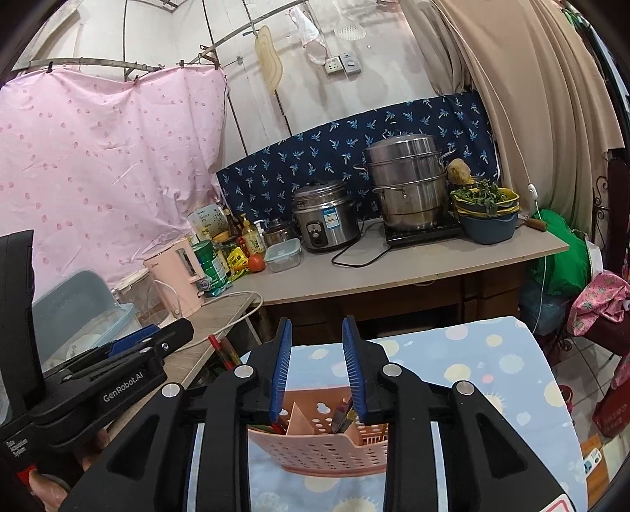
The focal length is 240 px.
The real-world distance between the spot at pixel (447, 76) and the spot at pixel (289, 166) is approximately 934 mm.
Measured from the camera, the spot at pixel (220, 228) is 1228 mm away.
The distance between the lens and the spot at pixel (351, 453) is 207 mm.
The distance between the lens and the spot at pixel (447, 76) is 769 mm.
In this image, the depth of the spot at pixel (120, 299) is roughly 532 mm.
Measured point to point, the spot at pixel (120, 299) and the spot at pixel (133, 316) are 190 mm apart.
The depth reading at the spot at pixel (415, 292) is 734 mm.
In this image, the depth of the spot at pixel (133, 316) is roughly 424 mm.
